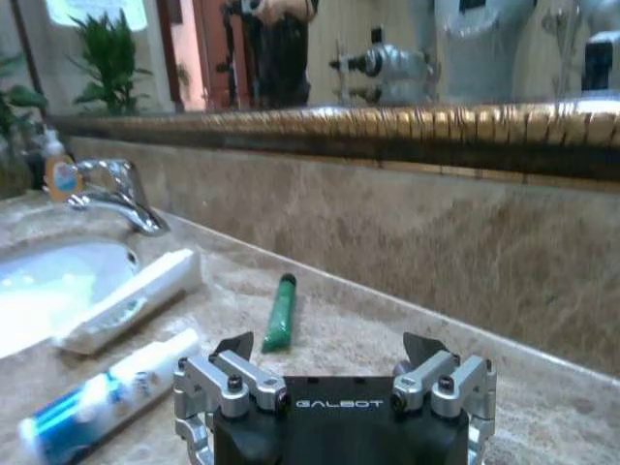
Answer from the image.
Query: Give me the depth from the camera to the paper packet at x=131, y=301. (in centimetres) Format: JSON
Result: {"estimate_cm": 38.2}
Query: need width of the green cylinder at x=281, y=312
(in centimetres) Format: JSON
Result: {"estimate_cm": 2.9}
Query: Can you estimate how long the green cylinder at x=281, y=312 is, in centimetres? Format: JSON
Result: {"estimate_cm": 9.2}
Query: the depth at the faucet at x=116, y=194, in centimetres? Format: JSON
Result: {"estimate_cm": 66.9}
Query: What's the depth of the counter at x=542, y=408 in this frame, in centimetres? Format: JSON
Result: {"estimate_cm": 26.9}
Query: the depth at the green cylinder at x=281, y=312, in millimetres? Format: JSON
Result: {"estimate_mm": 367}
